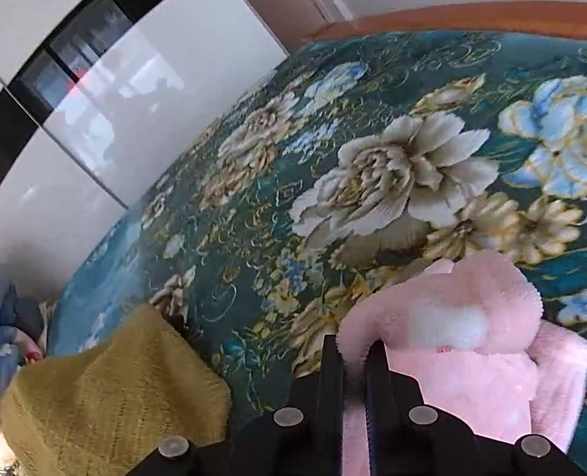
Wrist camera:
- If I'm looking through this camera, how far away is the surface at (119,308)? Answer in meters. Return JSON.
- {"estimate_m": 0.774}
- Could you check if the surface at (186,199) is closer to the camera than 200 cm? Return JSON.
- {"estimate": true}
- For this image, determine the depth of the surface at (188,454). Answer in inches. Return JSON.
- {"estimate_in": 2.6}
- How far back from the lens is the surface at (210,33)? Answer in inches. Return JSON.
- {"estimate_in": 55.5}
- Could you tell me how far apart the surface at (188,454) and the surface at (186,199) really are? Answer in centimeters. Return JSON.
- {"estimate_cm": 88.1}
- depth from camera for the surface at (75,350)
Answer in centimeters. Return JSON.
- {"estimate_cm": 85.2}
